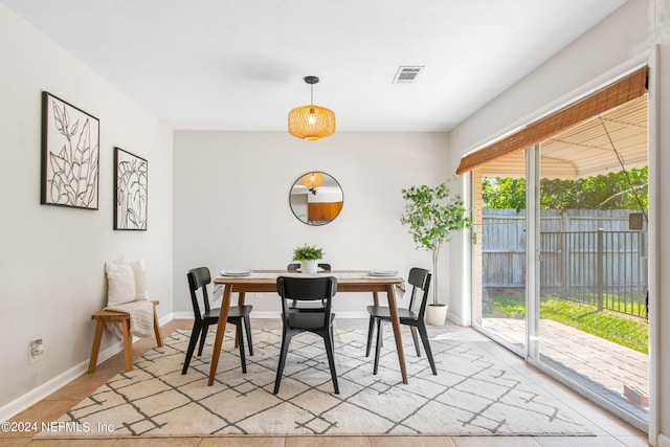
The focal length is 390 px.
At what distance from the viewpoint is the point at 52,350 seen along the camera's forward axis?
2.77 meters

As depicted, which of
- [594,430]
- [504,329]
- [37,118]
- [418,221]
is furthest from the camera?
[418,221]

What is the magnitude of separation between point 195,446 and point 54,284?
1647 millimetres

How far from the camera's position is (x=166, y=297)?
4902 mm

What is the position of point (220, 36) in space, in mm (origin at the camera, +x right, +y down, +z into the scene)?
(-782, -1278, 2688)

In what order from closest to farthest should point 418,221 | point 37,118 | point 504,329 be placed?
point 37,118
point 504,329
point 418,221

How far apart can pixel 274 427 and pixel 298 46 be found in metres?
2.51

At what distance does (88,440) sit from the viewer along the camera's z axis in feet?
6.93

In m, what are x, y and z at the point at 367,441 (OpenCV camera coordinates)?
(0.18, 1.16, 2.10)

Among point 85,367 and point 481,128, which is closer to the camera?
point 85,367

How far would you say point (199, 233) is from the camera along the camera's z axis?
5.13m

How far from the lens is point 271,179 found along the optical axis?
5168mm

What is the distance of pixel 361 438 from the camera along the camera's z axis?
213 centimetres

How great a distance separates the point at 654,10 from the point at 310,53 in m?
2.07

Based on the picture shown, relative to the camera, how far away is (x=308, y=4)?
7.61 ft

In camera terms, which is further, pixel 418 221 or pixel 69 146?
pixel 418 221

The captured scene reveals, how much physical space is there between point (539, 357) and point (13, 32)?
4395mm

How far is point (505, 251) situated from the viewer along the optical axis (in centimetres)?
389

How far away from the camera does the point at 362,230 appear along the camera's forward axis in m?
5.20

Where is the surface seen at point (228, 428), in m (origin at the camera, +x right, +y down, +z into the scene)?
(-0.60, 1.16, 2.22)

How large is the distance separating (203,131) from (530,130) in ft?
12.7

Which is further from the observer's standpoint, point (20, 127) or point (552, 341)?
point (552, 341)

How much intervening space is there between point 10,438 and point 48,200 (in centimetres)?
145
